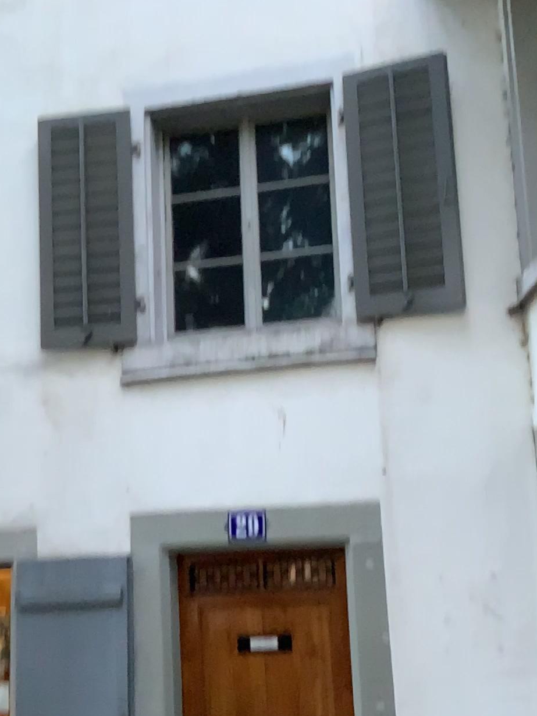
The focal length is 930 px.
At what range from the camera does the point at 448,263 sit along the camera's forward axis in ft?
15.9

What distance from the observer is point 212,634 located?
4915 millimetres

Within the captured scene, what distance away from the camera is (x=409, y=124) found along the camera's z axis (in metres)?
5.00

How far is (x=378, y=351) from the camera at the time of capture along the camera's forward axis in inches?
191

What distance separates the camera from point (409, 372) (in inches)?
189

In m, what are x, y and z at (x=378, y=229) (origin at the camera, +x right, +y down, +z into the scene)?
(0.58, -0.68, 4.94)

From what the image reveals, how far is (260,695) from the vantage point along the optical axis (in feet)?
15.8

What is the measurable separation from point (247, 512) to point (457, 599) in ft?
3.74

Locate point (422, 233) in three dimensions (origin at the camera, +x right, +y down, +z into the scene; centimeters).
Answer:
(79, -64, 488)

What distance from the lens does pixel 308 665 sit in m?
4.82

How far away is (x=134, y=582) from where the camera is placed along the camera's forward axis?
4.93 m

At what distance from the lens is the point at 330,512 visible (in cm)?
479

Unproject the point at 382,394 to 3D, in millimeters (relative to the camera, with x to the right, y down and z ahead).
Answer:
(587, 189, 4801)
